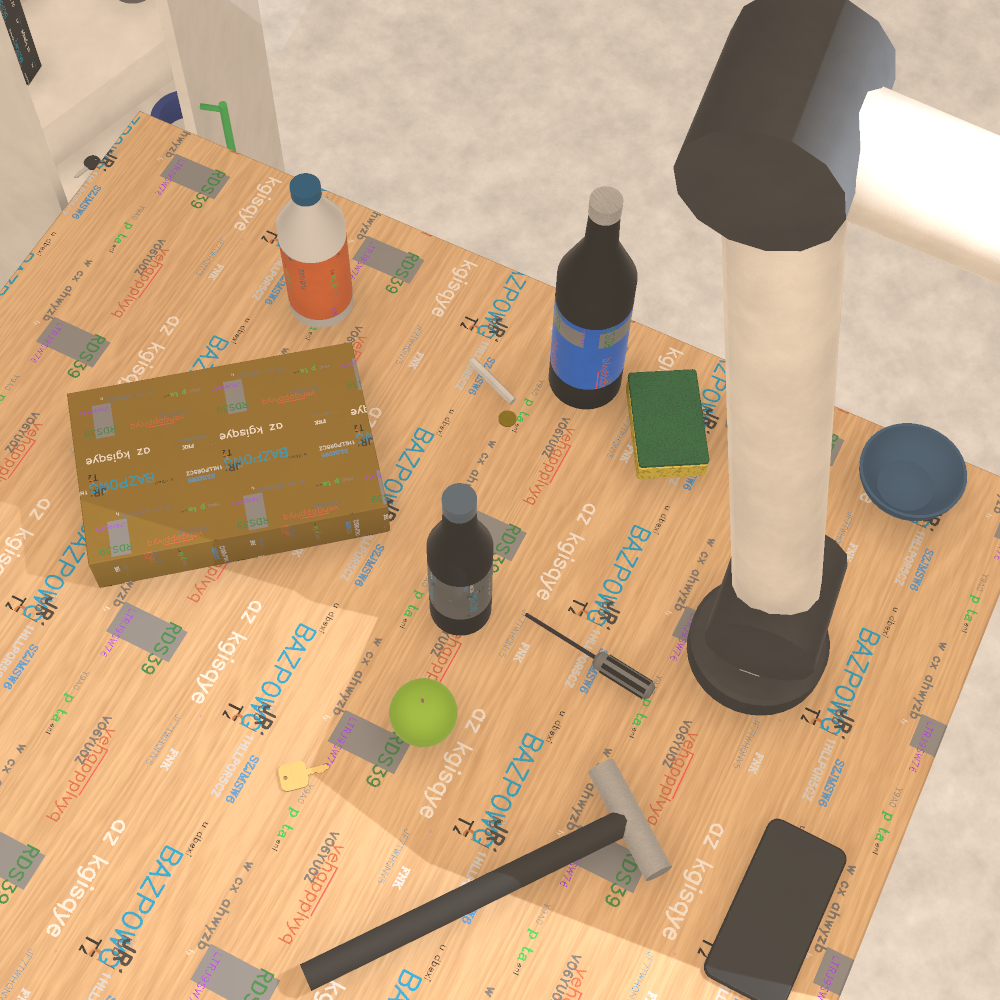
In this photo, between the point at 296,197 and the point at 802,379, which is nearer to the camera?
the point at 802,379

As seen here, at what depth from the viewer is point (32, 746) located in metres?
1.53

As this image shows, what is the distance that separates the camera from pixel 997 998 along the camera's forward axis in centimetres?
230.4

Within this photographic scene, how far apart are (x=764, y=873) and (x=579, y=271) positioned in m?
0.57

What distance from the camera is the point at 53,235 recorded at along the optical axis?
1791 mm

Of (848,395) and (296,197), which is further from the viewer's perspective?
(848,395)

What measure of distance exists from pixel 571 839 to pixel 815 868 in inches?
8.70

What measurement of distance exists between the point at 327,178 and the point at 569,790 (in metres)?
1.68

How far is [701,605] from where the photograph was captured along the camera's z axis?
5.149ft

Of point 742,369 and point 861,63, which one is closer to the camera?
point 861,63

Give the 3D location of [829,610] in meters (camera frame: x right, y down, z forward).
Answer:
(0.288, 0.097, 1.448)

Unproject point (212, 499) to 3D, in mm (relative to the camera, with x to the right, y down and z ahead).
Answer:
(-276, 0, 1587)

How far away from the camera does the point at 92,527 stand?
157.2cm

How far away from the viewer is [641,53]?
306.8 cm

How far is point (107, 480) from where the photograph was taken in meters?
1.59

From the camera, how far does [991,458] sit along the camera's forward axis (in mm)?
2692

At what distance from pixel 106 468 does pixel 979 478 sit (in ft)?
2.85
